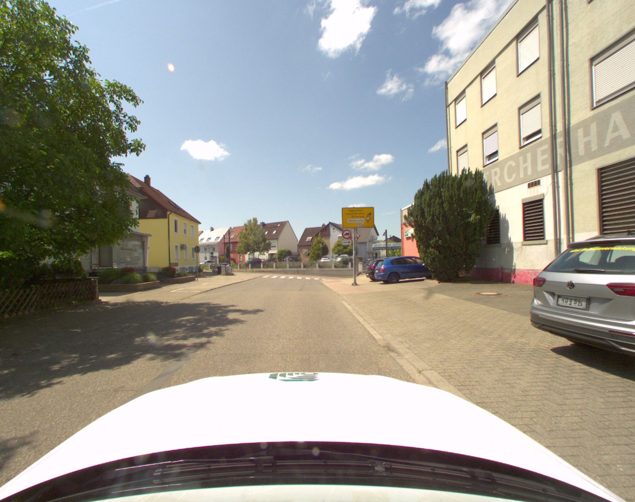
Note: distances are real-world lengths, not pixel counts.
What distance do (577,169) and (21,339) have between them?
16.4 m

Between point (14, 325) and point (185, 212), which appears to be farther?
point (185, 212)

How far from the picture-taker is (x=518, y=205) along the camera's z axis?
43.9ft

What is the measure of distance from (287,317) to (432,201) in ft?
31.9

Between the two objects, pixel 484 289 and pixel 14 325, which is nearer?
pixel 14 325

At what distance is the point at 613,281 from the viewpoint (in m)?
3.73

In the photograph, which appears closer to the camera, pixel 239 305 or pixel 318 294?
pixel 239 305

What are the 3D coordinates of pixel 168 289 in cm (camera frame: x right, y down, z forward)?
(-898, 226, 1724)

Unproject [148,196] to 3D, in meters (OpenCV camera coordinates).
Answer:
(-18.23, -5.76, 30.91)

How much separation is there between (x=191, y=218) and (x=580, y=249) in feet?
136

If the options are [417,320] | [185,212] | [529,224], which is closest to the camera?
[417,320]

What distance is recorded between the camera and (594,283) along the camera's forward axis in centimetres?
385

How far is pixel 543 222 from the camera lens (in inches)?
483

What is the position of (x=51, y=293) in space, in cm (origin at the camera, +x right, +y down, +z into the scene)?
(-926, 146, 963)

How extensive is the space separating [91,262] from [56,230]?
36.4 feet

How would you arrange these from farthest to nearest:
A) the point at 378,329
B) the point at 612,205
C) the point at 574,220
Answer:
the point at 574,220
the point at 612,205
the point at 378,329

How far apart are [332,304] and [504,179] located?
32.6 feet

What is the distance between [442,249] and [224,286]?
1335 cm

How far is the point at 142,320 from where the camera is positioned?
8043 millimetres

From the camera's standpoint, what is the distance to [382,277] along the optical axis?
16.9m

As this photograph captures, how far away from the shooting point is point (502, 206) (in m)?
14.3

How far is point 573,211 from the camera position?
10.9 m

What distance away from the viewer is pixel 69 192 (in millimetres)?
8360
